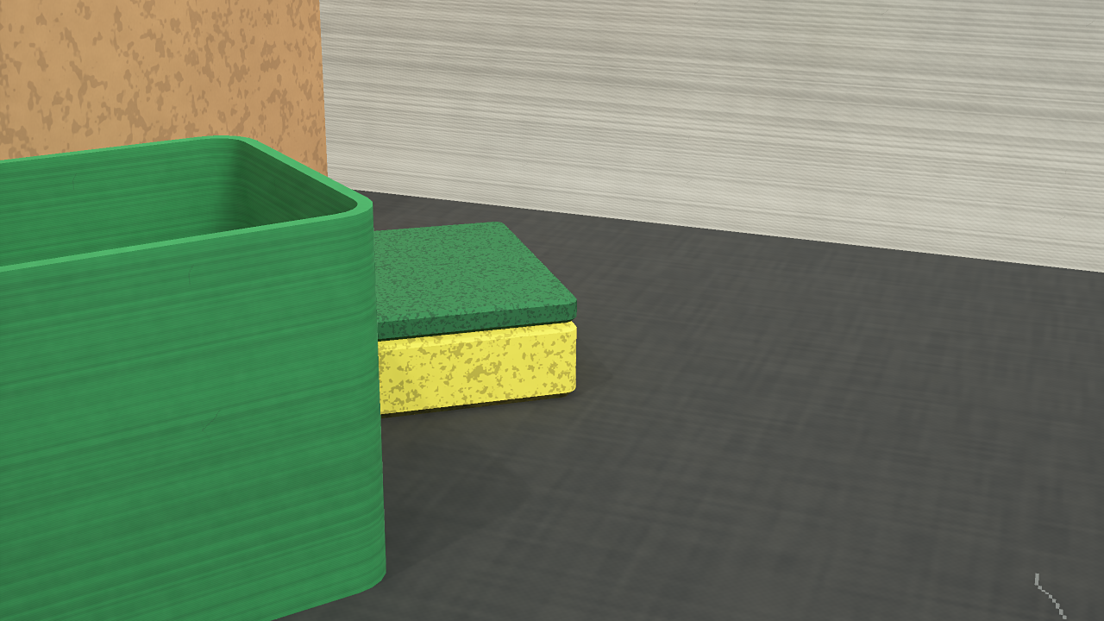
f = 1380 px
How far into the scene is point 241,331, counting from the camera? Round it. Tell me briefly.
Somewhere near 0.22m.
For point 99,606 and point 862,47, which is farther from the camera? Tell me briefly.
That would be point 862,47.
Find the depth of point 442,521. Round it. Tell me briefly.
Roughly 0.27m from the viewpoint.
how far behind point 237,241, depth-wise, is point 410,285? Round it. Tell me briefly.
Depth difference is 0.12m.
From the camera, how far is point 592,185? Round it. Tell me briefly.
Approximately 0.63m.
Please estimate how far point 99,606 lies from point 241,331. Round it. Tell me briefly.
Around 0.05m, point to point.
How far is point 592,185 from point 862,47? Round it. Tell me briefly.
0.14m or so.
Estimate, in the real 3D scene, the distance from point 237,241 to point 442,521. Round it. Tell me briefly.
About 0.08m apart.
